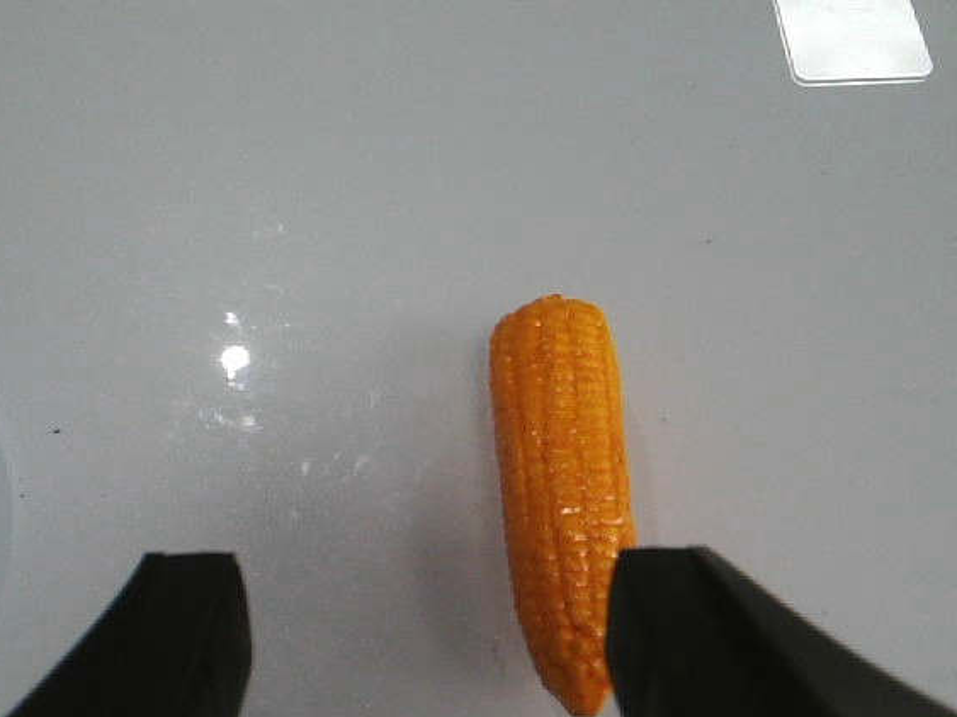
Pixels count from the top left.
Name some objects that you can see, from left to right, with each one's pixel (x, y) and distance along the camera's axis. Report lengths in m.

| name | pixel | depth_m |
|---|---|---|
| orange toy corn | [558, 406] | 0.269 |
| white plastic object | [825, 41] | 0.394 |

